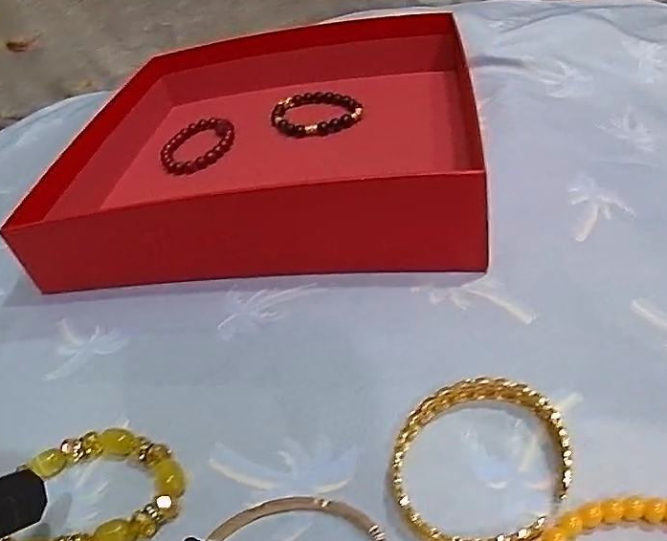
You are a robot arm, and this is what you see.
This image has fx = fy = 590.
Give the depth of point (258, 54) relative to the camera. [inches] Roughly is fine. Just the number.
18
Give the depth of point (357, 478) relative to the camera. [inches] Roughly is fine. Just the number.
7
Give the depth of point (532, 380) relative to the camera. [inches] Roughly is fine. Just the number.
8
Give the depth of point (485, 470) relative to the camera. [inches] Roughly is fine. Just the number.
7
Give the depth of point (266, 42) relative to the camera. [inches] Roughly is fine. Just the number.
17
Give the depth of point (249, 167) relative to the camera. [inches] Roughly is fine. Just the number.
15
